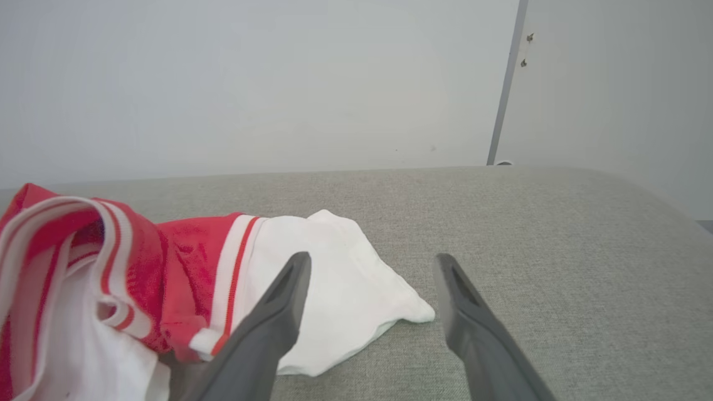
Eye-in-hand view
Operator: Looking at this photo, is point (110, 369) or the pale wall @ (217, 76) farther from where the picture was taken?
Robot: pale wall @ (217, 76)
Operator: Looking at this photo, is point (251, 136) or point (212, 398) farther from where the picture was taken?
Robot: point (251, 136)
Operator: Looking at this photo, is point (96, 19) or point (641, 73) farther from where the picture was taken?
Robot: point (641, 73)
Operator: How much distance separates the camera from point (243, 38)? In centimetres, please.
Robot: 43.7
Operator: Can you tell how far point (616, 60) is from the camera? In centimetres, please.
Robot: 48.7
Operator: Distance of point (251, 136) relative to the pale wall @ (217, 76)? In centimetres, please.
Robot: 9.9
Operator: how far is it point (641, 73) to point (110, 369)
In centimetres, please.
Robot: 75.2
